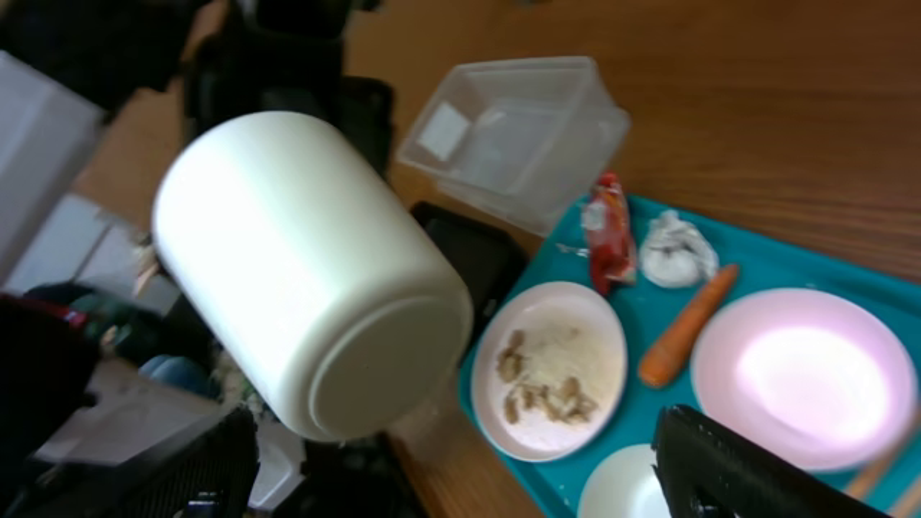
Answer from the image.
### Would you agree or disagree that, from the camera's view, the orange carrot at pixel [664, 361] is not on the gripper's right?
Disagree.

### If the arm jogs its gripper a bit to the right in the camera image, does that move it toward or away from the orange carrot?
Toward.

